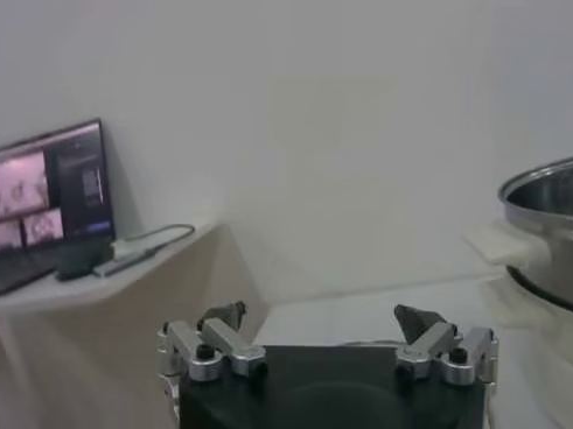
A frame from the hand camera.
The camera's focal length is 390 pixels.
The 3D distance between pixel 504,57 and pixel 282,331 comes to 583 millimetres.
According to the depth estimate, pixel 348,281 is 733 millimetres from the camera.
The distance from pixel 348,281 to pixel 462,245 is 218 millimetres.
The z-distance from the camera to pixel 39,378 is 1003 millimetres.
